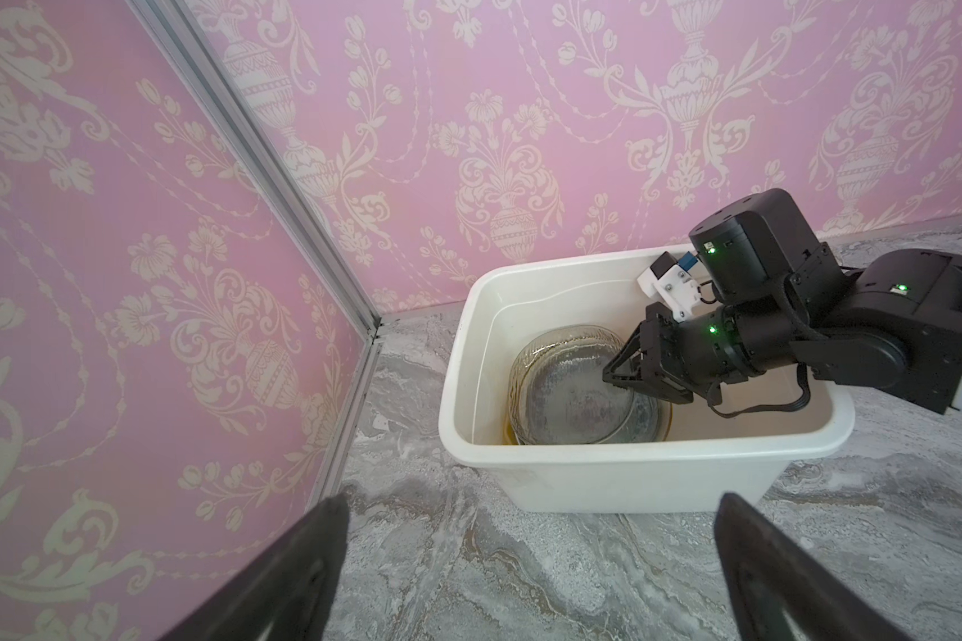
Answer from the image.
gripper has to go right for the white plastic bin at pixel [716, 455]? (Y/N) Y.
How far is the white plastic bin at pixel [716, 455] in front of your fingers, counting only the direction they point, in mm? 132
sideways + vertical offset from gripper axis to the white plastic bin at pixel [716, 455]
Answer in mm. right by 136, down by 127
